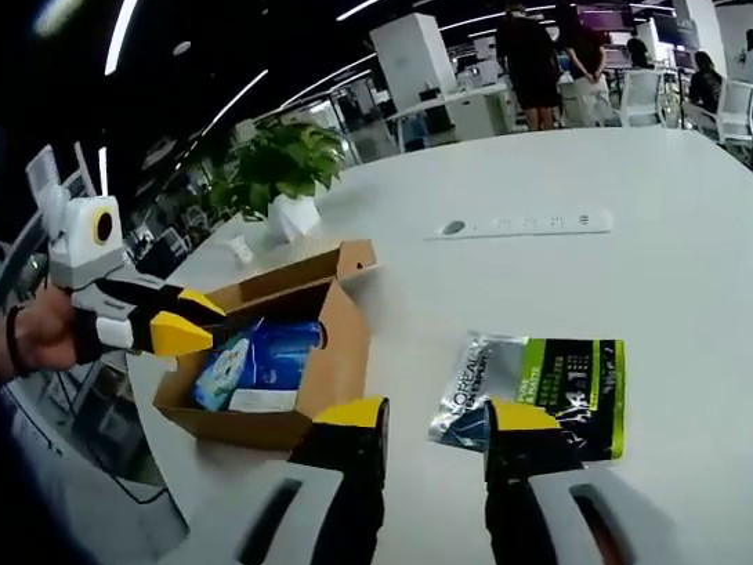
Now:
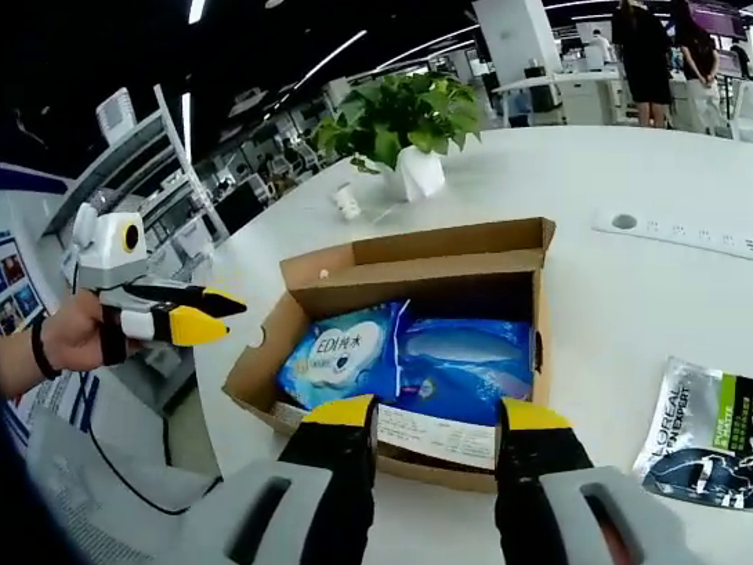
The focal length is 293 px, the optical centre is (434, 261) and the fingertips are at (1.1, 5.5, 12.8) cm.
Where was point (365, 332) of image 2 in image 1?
[241, 346]
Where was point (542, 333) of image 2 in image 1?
[326, 324]
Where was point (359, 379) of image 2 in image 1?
[236, 379]
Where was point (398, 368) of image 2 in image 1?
[255, 365]
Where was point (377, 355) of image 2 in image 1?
[244, 360]
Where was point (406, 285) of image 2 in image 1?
[260, 306]
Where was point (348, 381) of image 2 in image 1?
[230, 384]
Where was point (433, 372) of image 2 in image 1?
[274, 363]
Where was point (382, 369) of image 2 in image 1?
[246, 369]
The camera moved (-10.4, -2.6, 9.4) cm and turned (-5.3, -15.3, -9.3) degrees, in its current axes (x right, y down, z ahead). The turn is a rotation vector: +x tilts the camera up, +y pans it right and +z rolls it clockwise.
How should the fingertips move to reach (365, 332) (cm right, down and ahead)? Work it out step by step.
Match in image 1: (241, 346)
Lens distortion: too large to triangulate
Depth ≈ 27.7 cm
Right of the camera ≈ -6.8 cm
Down from the camera ≈ 7.0 cm
From the fingertips = (right, down, depth) - fingertips = (-6.8, 7.0, 27.7) - (1.1, 5.5, 12.8) = (-7.9, 1.5, 14.9) cm
Is that point where the fingertips would close? no
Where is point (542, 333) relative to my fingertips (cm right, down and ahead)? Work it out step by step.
Match in image 1: (326, 324)
Lens distortion: too large to triangulate
Depth ≈ 17.8 cm
Right of the camera ≈ 7.1 cm
Down from the camera ≈ 4.7 cm
From the fingertips = (right, down, depth) - fingertips = (7.1, 4.7, 17.8) - (1.1, 5.5, 12.8) = (6.0, -0.8, 5.0) cm
Is that point where the fingertips would close? no
